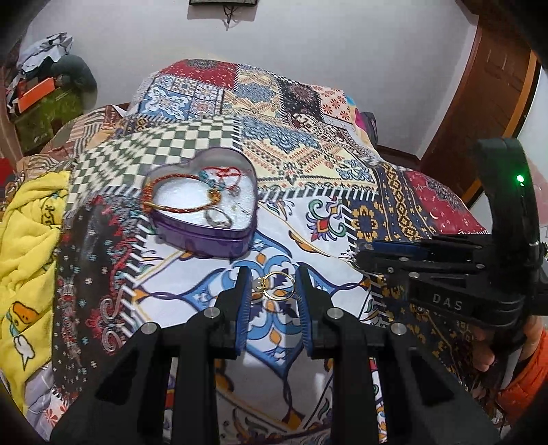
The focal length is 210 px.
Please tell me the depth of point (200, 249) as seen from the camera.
151 mm from the camera.
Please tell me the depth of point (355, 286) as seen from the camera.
166 mm from the camera.
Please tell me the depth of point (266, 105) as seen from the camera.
526 mm from the camera.
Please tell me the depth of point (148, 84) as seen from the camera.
415 mm from the camera.
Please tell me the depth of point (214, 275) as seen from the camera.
144 mm from the camera.
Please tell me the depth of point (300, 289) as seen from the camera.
99 mm from the camera.
